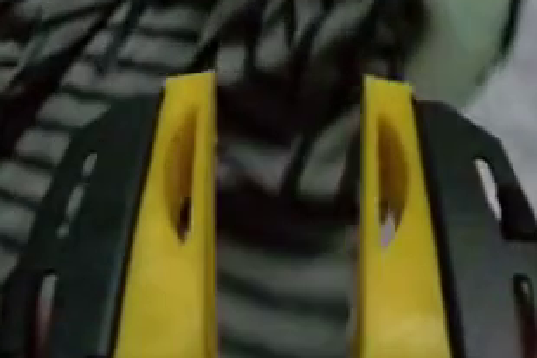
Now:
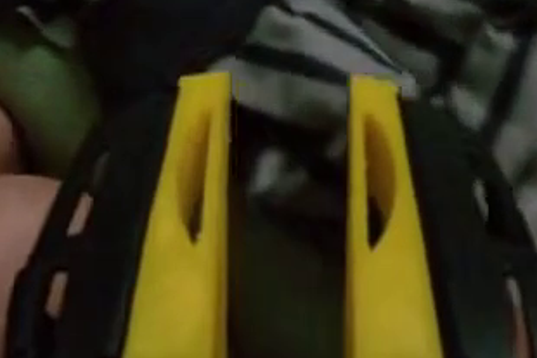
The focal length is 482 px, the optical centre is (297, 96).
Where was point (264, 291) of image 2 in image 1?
out of view
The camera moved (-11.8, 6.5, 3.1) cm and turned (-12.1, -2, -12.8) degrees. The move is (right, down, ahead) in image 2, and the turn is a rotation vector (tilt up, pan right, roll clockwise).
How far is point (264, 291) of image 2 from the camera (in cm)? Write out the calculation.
In image 1: out of view, so can't triangulate
Estimated depth ≈ 31.7 cm
